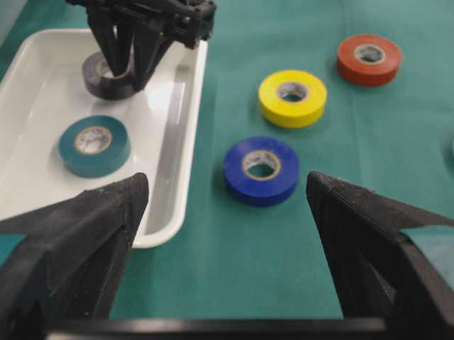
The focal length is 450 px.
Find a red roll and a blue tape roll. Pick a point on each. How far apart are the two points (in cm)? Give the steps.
Red roll: at (369, 59), depth ≈ 54.4 cm
Blue tape roll: at (268, 190), depth ≈ 42.3 cm
Difference in the image plane ≈ 20.4 cm
Depth difference = 54.4 − 42.3 = 12.1 cm
Straight-line distance = √(difference in the image plane² + depth difference²) = √(20.4² + 12.1²) = 23.7 cm
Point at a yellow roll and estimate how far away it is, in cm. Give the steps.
Location: (292, 95)
Opposite edges: (259, 99), (325, 99)
Apparent span = 325 − 259 = 66 px
Actual span ≈ 7.2 cm
Depth = focal length × actual span ÷ apparent span = 450 × 7.2 ÷ 66 = 49.1 cm
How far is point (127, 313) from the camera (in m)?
0.37
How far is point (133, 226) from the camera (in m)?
0.15
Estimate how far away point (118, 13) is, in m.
0.42
